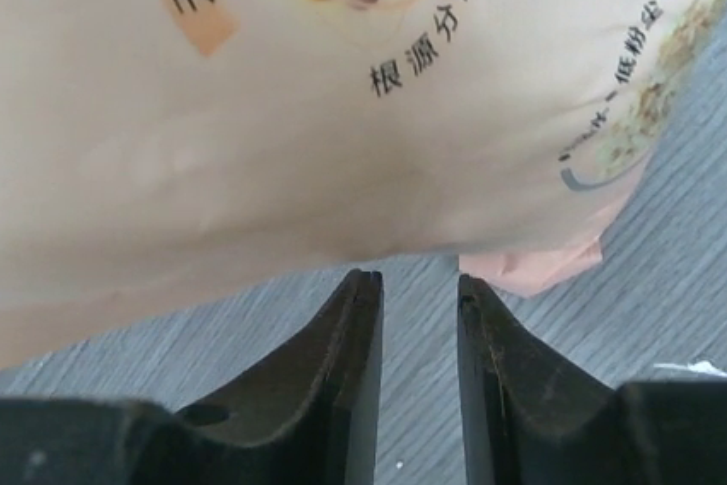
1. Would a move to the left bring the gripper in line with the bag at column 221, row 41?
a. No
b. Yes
b. Yes
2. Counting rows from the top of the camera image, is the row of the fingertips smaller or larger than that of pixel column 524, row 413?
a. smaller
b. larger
a. smaller
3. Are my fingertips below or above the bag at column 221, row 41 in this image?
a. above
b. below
b. below
